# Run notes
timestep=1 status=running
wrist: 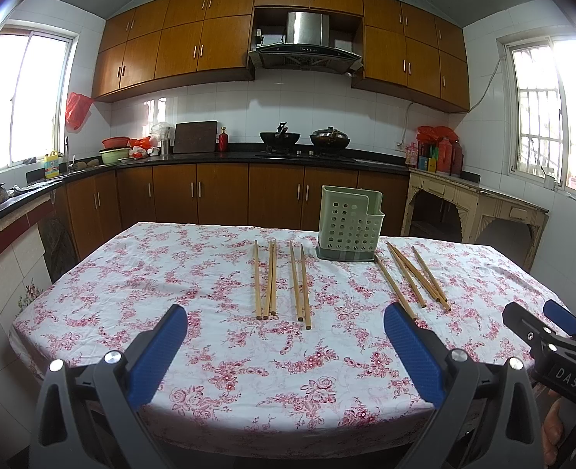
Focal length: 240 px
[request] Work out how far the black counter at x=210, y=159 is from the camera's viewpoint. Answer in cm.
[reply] 154.3 cm.
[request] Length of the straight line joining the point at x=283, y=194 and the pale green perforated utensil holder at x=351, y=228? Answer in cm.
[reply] 121.3 cm.
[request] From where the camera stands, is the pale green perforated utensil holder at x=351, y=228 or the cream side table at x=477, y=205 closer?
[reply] The pale green perforated utensil holder.
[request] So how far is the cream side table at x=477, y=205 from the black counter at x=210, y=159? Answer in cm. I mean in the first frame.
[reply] 162.5 cm.
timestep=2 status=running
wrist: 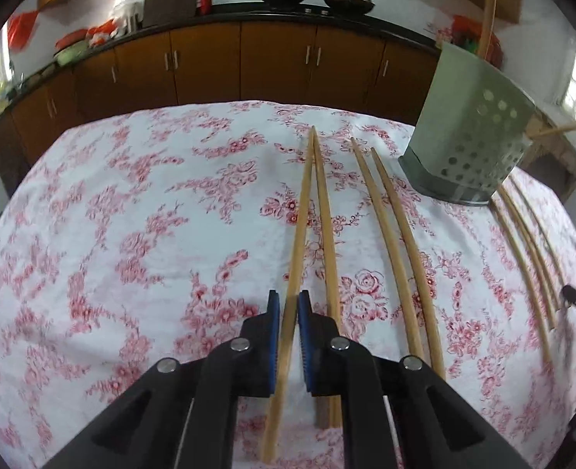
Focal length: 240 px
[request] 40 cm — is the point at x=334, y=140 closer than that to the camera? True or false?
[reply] True.
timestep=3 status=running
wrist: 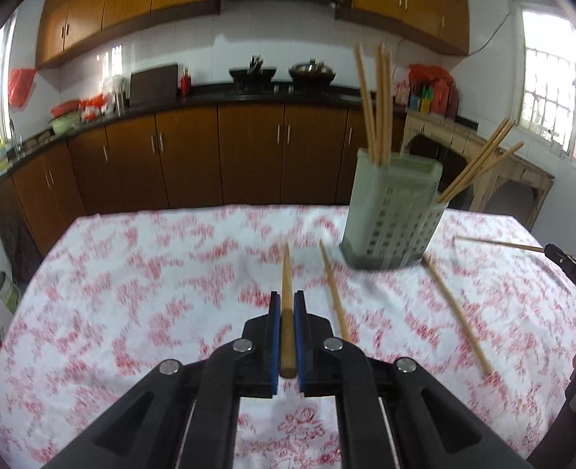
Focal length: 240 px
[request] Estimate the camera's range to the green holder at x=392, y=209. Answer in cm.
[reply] 25.3 cm.
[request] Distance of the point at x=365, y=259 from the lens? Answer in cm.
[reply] 30.0 cm.
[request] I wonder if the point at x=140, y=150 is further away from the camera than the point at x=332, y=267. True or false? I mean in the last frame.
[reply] True.
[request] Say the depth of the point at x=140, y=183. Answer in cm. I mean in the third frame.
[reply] 132.8 cm.
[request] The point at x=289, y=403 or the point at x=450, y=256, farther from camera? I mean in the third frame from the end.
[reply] The point at x=450, y=256.
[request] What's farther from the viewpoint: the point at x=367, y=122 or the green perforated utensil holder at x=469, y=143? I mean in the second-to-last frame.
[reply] The point at x=367, y=122.
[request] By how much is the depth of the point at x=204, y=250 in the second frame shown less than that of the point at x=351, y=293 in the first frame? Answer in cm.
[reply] 23.7 cm.
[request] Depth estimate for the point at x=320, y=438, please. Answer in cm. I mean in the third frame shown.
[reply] 14.0 cm.
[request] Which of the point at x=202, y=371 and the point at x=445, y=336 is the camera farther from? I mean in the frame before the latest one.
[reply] The point at x=445, y=336.
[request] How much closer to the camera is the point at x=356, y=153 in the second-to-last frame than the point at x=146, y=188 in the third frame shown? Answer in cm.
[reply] 113.1 cm.
